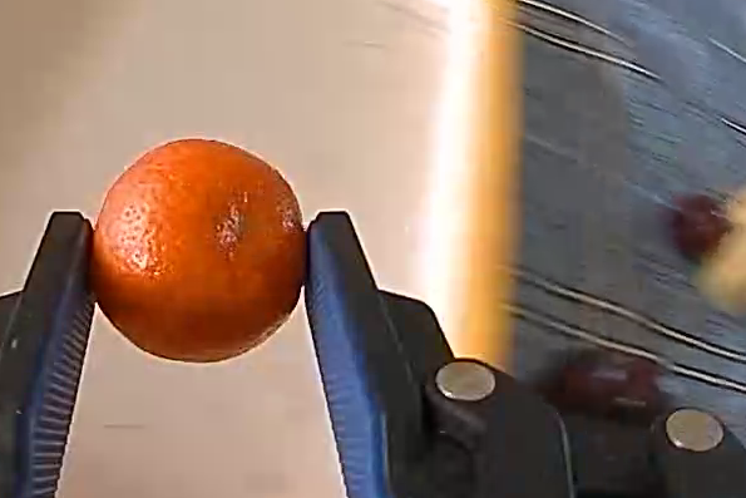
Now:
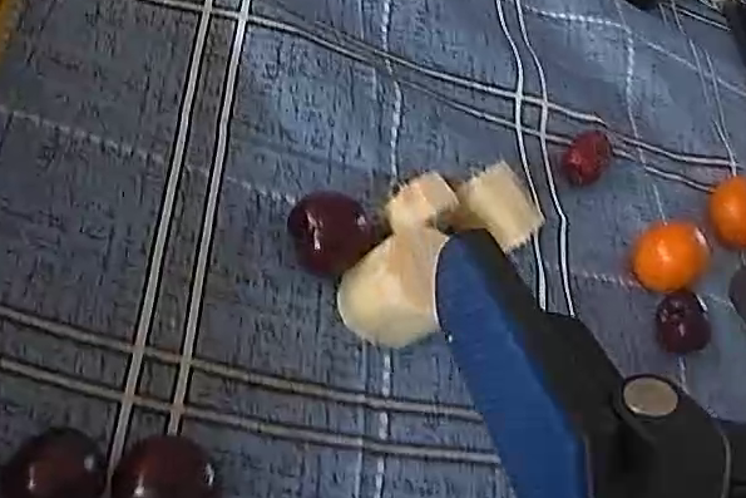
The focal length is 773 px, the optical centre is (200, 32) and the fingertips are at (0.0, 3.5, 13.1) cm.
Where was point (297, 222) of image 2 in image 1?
[675, 217]
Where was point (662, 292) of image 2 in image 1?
out of view
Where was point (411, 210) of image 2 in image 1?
out of view
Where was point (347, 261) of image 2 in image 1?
[705, 249]
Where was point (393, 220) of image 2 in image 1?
[733, 220]
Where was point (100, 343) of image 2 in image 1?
[570, 295]
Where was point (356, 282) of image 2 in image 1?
[713, 265]
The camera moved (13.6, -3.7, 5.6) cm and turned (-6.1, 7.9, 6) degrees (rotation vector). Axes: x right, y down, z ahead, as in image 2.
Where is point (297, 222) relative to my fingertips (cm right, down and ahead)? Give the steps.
Match in image 1: (675, 217)
Lens distortion: too large to triangulate
Depth by eye ≈ 25.4 cm
Right of the camera ≈ 3.3 cm
Down from the camera ≈ 6.4 cm
Offset = (right, down, depth) - fingertips = (3.3, 6.4, 25.4) - (0.0, 3.5, 13.1) = (3.3, 2.9, 12.3) cm
Would the fingertips close on that exact spot? no
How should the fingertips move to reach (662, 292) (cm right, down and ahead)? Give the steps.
Match in image 1: out of view, so can't triangulate
Depth by eye ≈ 28.3 cm
Right of the camera ≈ 20.4 cm
Down from the camera ≈ 11.5 cm
Offset = (right, down, depth) - fingertips = (20.4, 11.5, 28.3) - (0.0, 3.5, 13.1) = (20.4, 8.0, 15.2) cm
Would the fingertips close on that exact spot? no
